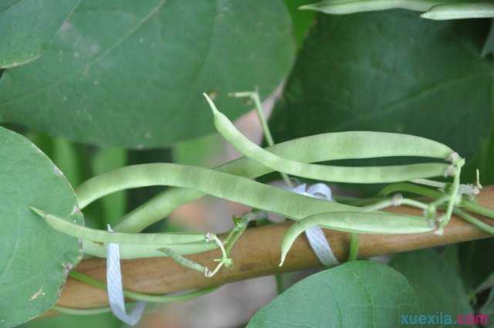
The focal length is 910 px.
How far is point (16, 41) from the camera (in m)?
0.344
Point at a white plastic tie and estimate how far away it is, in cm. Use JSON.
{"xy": [119, 287], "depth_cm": 34.4}
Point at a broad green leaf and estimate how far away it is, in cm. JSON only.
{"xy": [434, 282], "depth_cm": 39.4}
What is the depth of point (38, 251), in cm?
33.7
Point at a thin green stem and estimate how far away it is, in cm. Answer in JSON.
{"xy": [143, 295], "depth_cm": 35.6}
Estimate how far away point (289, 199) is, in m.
0.320
